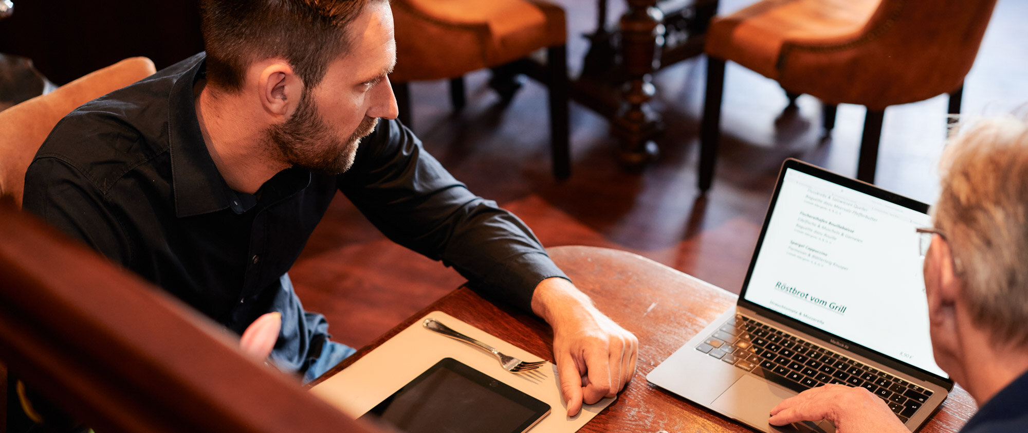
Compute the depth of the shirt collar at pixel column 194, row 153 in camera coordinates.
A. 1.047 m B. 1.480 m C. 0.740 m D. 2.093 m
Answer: B.
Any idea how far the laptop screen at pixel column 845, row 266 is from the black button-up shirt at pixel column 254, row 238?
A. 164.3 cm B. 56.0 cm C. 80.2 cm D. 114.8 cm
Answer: C.
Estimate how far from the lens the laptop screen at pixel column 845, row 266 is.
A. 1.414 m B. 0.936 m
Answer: A.
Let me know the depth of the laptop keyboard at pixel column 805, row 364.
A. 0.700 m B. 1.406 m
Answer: B.
